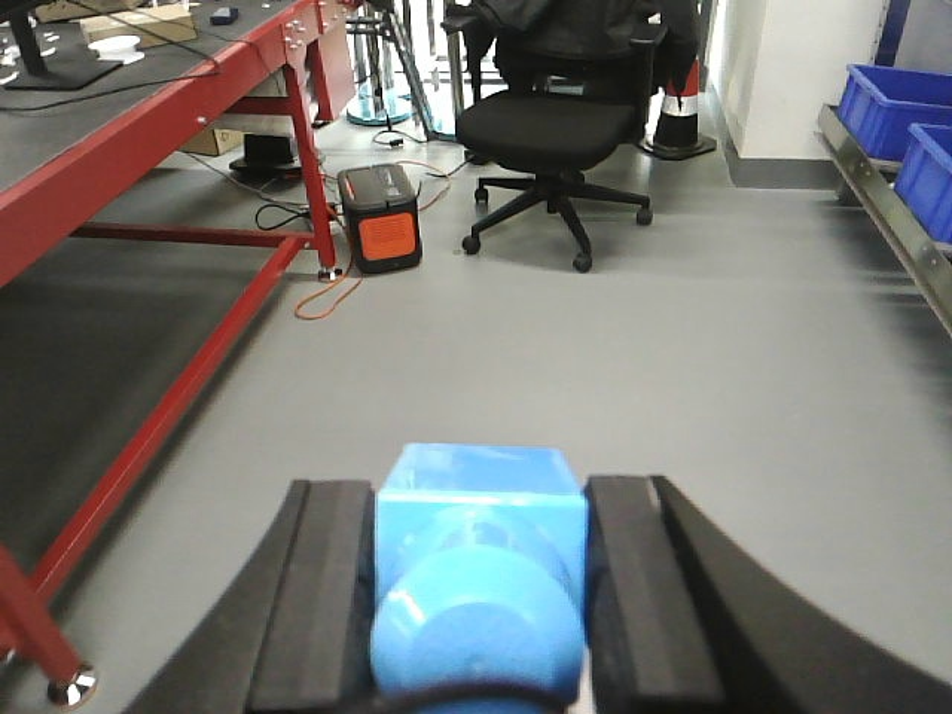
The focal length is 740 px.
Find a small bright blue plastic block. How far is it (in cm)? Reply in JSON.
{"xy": [476, 595], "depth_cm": 8.8}
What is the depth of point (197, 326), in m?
2.145
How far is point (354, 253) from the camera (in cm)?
231.5
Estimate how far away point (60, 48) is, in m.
1.668
